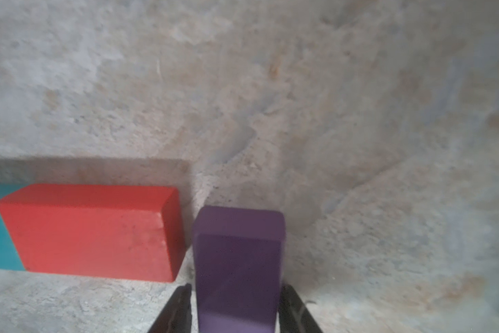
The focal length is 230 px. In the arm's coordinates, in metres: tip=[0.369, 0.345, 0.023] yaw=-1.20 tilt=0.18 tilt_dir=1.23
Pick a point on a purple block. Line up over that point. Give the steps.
Purple block: pixel (236, 267)
Where the gripper would land: (235, 293)
Gap right in the image ~ 0.002 m
Gap up in the image ~ 0.024 m
Image right, in the arm's axes = (cos(yaw), sin(yaw)) = (cos(-1.20), sin(-1.20)) = (0.362, -0.932)
Image up, in the arm's axes = (-sin(yaw), cos(yaw)) = (0.932, 0.362)
Move = gap right * image right + gap up * image up = 0.002 * (0.362, -0.932) + 0.024 * (0.932, 0.362) = (0.023, 0.007) m
New position = tip + move = (0.369, 0.345) + (0.023, 0.007) = (0.392, 0.352) m
Distance to move = sqrt(0.023**2 + 0.007**2) = 0.024 m
Lined up before moving (within 0.02 m)? 0.024 >= 0.02, so no
